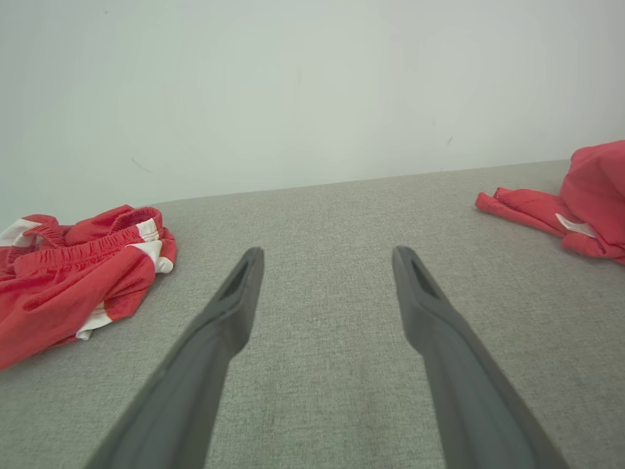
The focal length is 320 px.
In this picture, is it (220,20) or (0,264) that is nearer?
(0,264)

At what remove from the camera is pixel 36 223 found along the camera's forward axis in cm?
32.6

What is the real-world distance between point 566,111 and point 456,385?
72.6 cm

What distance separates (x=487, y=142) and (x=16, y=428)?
28.76 inches

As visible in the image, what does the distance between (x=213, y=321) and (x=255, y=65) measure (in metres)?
0.555

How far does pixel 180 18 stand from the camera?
0.503 m

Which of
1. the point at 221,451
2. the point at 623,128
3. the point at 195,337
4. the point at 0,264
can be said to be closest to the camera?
the point at 195,337

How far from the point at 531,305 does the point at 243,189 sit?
53.0 cm

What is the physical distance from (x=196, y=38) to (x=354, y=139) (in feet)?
1.014

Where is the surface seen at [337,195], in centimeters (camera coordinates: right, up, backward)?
(3.3, 5.0, -40.6)

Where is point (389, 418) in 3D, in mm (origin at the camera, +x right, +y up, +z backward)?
(43, -103, -167)

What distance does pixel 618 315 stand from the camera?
196 millimetres

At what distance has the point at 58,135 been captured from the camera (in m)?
0.579

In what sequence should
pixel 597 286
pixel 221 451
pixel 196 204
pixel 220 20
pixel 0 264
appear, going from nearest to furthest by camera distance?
pixel 221 451, pixel 597 286, pixel 0 264, pixel 196 204, pixel 220 20

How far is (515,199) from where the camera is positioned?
0.300m

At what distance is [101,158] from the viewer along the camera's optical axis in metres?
0.600

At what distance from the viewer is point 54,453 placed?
17.4cm

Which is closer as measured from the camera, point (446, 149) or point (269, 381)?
point (269, 381)

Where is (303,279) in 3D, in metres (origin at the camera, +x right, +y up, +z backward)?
(-0.007, -0.039, -0.266)

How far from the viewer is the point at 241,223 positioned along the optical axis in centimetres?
37.0

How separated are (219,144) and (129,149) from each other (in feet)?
0.546

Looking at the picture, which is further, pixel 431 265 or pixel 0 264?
pixel 0 264

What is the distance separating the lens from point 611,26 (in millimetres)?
497
